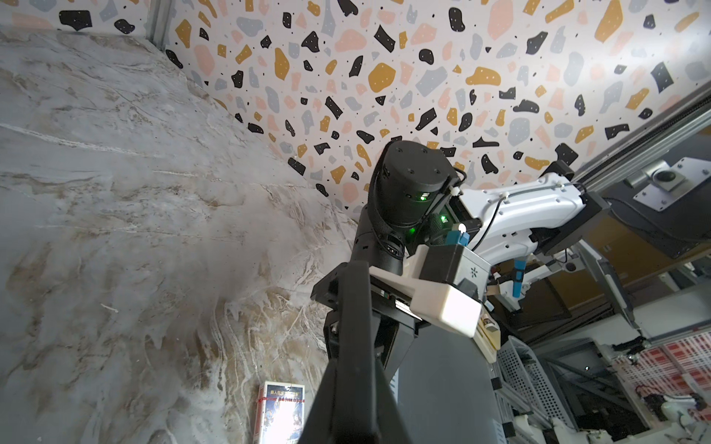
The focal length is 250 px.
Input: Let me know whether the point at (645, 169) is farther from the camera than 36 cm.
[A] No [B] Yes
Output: B
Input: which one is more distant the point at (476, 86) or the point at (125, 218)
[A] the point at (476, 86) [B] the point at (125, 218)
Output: A
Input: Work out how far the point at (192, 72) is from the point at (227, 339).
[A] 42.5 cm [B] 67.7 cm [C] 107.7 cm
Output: B
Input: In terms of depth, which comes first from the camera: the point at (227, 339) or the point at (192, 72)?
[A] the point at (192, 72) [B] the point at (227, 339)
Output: B
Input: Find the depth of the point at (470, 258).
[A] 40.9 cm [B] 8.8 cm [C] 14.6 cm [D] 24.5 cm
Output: C
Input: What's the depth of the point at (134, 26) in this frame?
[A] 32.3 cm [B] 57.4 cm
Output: B
